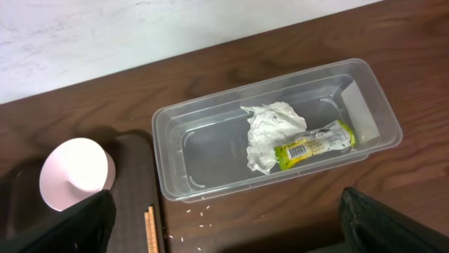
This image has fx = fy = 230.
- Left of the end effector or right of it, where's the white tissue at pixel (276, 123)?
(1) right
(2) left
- (1) right
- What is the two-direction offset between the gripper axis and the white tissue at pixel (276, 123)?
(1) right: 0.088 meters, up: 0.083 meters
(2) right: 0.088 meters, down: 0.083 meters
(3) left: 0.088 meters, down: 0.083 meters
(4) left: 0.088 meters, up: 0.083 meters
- (2) right: 0.088 meters, down: 0.083 meters
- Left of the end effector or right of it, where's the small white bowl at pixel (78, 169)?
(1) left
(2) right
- (1) left
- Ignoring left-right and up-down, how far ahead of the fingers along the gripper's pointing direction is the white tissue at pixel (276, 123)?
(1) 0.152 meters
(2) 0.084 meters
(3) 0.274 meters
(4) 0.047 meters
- (3) 0.274 meters
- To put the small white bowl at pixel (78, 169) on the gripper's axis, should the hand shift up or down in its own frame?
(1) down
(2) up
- (1) down
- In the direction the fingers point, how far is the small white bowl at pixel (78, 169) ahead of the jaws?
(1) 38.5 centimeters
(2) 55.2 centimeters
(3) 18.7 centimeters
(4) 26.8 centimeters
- (4) 26.8 centimeters
